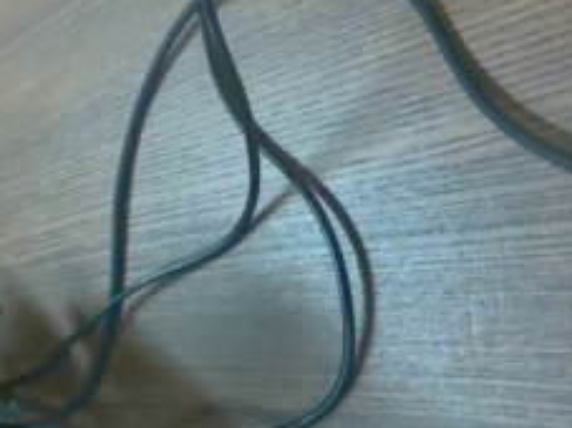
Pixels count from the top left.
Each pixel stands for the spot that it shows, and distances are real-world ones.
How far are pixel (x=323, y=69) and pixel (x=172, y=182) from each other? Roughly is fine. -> The actual distance between pixel (x=323, y=69) and pixel (x=172, y=182) is close to 0.08 meters.
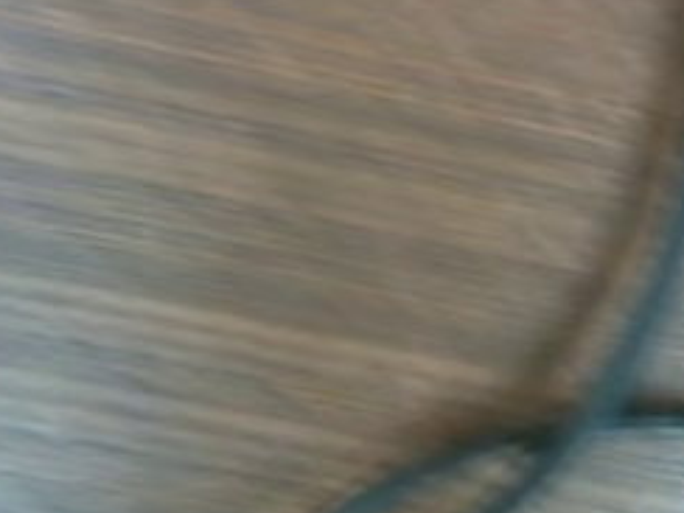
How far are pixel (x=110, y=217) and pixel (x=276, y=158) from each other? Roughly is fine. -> The actual distance between pixel (x=110, y=217) and pixel (x=276, y=158) is close to 0.02 meters.
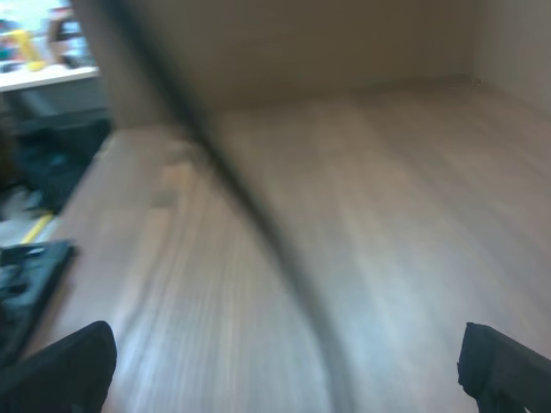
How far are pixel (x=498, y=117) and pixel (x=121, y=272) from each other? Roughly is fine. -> The actual distance between pixel (x=498, y=117) and pixel (x=121, y=272) is close to 0.64 meters.
